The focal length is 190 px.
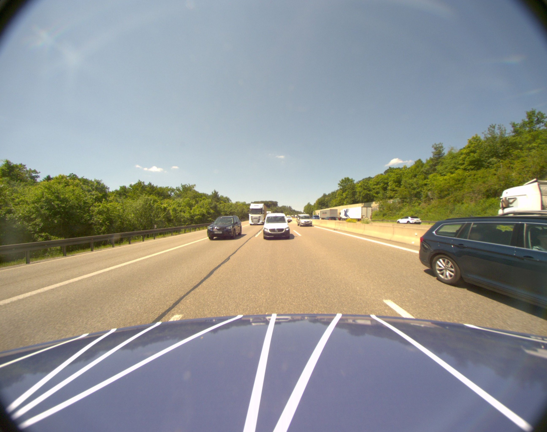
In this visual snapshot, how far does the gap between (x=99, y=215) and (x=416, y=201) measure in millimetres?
62342

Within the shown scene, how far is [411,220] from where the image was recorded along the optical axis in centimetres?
3122

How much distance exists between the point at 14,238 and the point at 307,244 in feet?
54.6

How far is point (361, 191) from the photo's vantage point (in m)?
69.9

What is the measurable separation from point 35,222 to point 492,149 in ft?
215

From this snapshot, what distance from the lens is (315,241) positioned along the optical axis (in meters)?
12.2

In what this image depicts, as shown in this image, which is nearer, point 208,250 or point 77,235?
point 208,250

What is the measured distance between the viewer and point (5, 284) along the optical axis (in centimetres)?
538

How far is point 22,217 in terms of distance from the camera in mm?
10855

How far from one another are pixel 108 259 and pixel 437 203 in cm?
5231

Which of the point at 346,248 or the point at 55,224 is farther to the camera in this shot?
the point at 55,224

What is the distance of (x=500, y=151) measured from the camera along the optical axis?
1449 inches

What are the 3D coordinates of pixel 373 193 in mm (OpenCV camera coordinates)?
(34718, -8542, 67793)

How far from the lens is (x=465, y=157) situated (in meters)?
41.1

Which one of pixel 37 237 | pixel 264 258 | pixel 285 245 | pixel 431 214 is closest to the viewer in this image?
pixel 264 258

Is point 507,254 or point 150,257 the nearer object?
point 507,254

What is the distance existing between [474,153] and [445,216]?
20.6 metres

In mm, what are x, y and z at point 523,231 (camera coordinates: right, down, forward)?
(4233, 235, 3268)

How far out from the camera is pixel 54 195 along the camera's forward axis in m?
13.8

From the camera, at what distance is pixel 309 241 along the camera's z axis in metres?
12.1

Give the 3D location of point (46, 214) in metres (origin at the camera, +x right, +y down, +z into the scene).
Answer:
(-15.22, -0.24, 12.80)

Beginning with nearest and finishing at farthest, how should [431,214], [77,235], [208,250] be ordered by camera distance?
[208,250] → [77,235] → [431,214]

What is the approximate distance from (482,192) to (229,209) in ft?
206
